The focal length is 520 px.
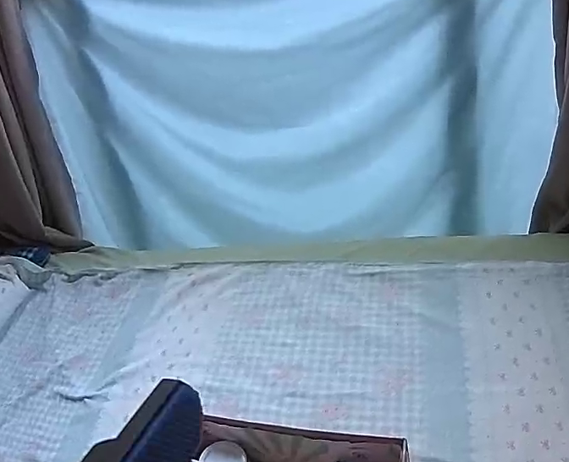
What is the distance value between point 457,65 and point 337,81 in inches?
10.06

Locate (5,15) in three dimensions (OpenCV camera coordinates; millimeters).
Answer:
(-746, -525, 1105)

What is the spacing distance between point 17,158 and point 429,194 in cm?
105.7

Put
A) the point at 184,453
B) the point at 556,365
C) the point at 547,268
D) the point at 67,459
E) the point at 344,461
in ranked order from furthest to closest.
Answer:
the point at 547,268 > the point at 67,459 > the point at 556,365 > the point at 344,461 > the point at 184,453

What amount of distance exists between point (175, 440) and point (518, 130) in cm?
109.2

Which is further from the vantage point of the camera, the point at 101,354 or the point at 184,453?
the point at 101,354

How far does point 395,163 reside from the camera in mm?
1144

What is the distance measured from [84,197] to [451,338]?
1.123m

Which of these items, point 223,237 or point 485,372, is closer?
point 485,372

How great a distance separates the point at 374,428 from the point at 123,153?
968mm

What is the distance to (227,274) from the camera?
1022 mm

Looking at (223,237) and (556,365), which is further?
(223,237)

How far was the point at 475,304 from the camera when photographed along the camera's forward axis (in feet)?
2.641

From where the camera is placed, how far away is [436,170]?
1130mm

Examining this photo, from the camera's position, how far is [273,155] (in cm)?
120.3

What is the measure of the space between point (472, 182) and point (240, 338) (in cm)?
63.5

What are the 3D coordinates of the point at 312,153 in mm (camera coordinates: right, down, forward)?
(62, -176, 1178)

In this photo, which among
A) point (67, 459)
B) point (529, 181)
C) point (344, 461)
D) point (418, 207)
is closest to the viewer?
point (344, 461)

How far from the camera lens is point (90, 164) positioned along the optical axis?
137.5cm

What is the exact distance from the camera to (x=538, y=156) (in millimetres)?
1044

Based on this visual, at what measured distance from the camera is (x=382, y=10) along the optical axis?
0.964 m

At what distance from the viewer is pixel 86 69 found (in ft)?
3.963

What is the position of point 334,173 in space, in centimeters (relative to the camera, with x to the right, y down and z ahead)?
(11.5, -13.3, 119.0)
